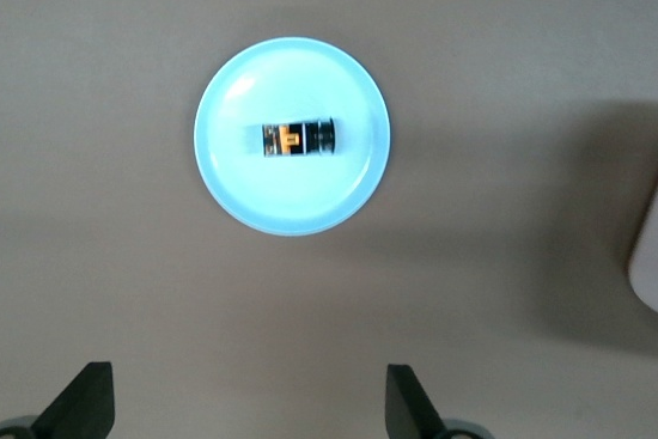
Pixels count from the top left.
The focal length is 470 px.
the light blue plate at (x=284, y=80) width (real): 19 cm
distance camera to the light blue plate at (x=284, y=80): 44 cm
